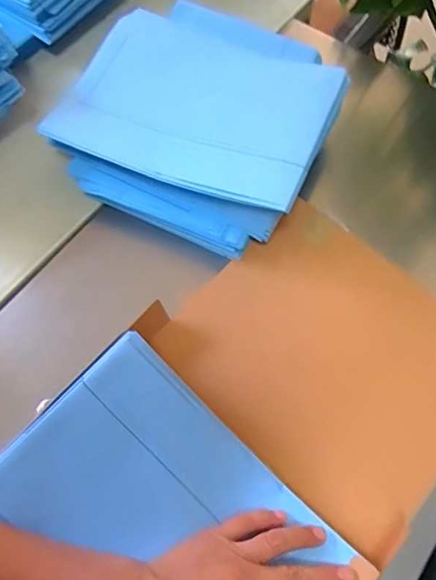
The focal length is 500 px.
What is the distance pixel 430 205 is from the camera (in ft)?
3.48

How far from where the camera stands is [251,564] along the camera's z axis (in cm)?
40.7

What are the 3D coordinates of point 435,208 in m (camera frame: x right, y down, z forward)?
(0.448, -0.173, 1.060)

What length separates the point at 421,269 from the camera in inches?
44.79

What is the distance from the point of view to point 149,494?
437mm

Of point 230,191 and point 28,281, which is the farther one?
point 28,281

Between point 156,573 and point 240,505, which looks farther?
point 240,505

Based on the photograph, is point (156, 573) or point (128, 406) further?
point (128, 406)

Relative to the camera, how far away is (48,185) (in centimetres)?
59.4

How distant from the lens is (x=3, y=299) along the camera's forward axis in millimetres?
574

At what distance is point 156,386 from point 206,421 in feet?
0.19

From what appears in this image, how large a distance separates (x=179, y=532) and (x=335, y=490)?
0.18 meters

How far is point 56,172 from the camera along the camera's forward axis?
59.7cm

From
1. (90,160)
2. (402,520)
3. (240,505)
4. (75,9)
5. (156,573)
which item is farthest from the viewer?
(75,9)

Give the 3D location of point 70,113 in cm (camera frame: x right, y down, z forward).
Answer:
(-17.4, -20.8, 57.2)

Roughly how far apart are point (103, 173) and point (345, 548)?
45.3cm

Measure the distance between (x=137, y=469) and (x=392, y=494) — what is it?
259mm

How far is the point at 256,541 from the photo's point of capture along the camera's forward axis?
1.390 feet

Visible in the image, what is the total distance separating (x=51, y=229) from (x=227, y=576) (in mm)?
411

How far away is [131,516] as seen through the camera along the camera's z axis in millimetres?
429

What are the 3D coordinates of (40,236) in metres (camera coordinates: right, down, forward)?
(-0.215, -0.065, 0.589)

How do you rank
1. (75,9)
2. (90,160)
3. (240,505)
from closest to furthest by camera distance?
(240,505)
(90,160)
(75,9)

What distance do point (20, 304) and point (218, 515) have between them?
13.02 inches
